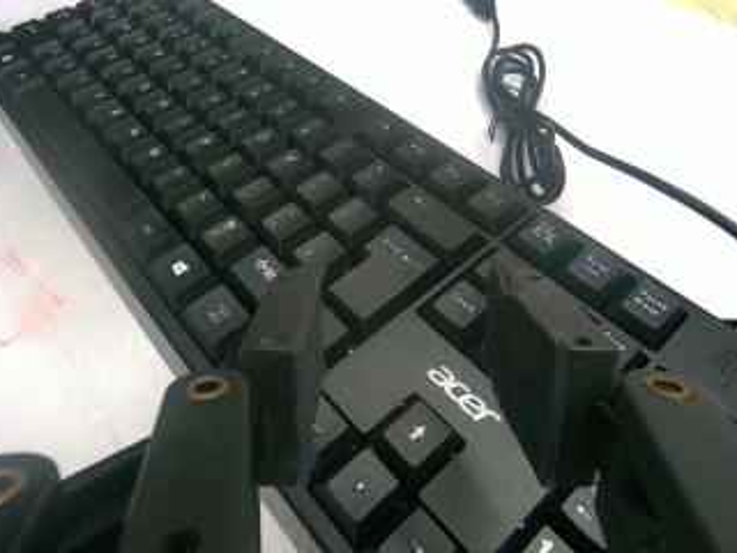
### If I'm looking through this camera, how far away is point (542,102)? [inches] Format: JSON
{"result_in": 10.2}

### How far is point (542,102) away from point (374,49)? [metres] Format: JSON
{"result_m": 0.100}

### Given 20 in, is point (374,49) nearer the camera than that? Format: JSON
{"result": true}

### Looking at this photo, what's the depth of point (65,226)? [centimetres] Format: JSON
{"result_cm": 20.4}

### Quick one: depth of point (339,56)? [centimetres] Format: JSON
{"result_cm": 28.4}

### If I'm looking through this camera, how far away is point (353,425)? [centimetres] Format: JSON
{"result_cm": 13.5}

